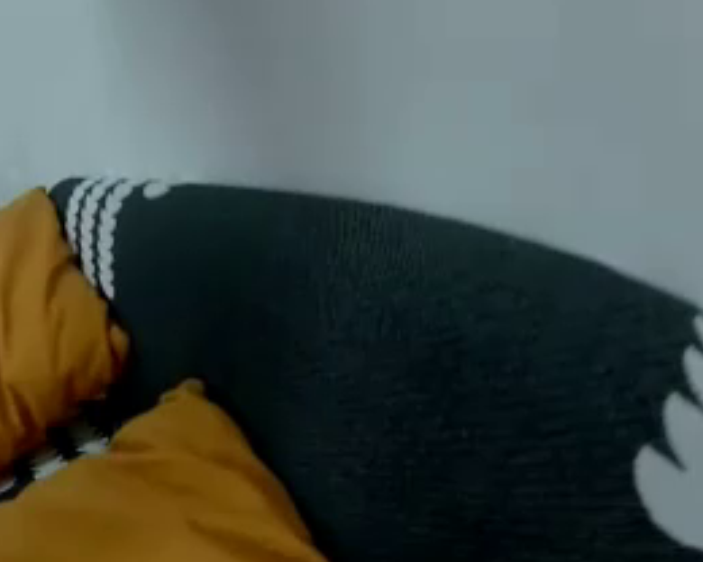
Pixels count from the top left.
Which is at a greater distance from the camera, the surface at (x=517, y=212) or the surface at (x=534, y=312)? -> the surface at (x=517, y=212)
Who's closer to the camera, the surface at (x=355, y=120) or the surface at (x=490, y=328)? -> the surface at (x=490, y=328)
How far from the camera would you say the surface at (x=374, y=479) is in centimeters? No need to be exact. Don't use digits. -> twenty centimetres
